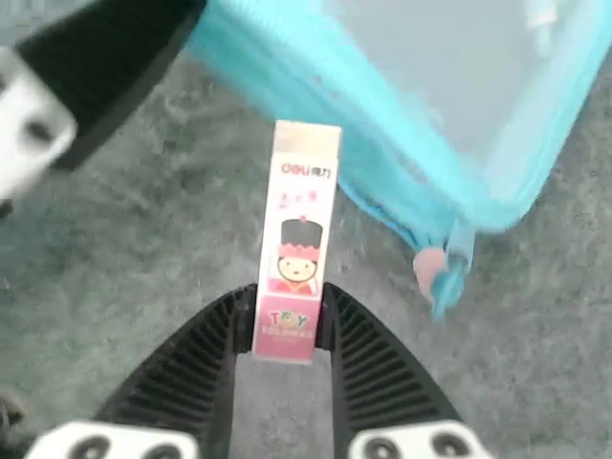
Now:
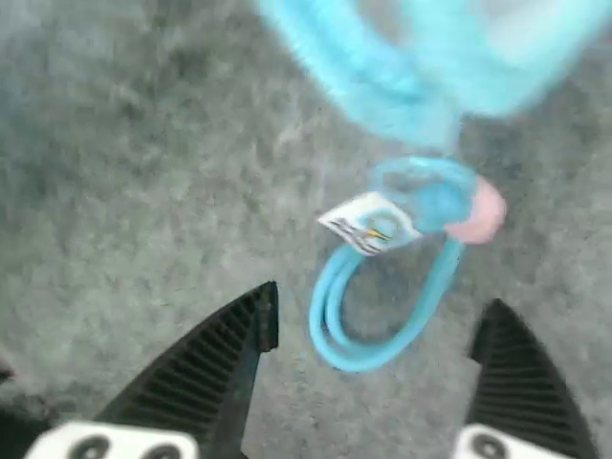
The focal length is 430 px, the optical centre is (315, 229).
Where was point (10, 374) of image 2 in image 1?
[20, 415]
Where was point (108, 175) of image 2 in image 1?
[117, 258]
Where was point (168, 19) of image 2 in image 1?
[177, 144]
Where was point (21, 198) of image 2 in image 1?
[43, 272]
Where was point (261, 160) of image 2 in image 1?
[242, 253]
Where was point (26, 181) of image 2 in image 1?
[48, 259]
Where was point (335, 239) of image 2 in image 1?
hidden
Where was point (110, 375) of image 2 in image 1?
hidden
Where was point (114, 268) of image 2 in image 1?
[114, 332]
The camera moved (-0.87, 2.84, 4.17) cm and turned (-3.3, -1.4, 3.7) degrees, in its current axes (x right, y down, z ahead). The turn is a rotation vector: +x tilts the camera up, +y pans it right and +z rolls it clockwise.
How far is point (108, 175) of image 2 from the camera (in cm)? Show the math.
Same point in image 1: (117, 258)
Lens distortion: small
Without the rotation = (117, 258) rotated by (3.3, 1.4, -3.7) degrees = (132, 245)
Parallax in y = 245 - 175 = 70 px
Pixels from centre = 245 - 229 = 16 px
Depth = (focal length * move down - pixels from centre * move ahead) / parallax = (430 * 2.84 - 16 * 4.17) / 70 = (1221.2 - 66.72) / 70 = 1154.48 / 70 = 16.5 cm
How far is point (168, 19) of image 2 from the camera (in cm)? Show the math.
Same point in image 1: (177, 144)
Lens distortion: small
Without the rotation = (177, 144) rotated by (3.3, 1.4, -3.7) degrees = (181, 128)
Parallax in y = 128 - 19 = 109 px
Pixels from centre = 128 - 229 = -101 px
Depth = (focal length * move down - pixels from centre * move ahead) / parallax = (430 * 2.84 - (-101) * 4.17) / 109 = (1221.2 - (-421.17)) / 109 = 1642.37 / 109 = 15.1 cm
